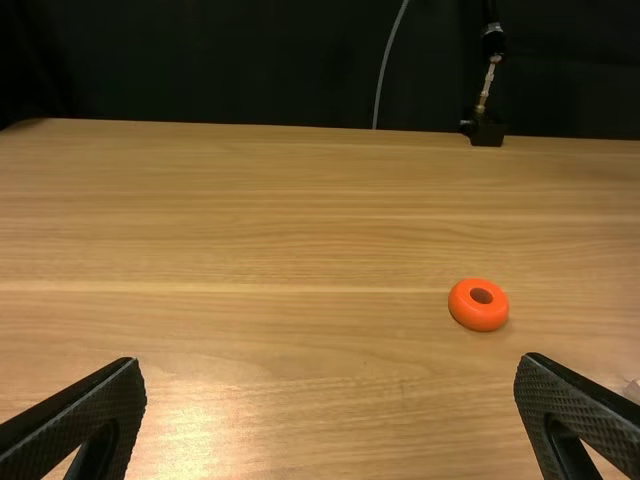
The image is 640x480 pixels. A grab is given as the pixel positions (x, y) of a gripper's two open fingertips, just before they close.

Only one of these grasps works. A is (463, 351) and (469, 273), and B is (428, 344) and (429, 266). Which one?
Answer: A

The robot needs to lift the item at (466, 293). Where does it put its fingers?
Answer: [[434, 294], [519, 330]]

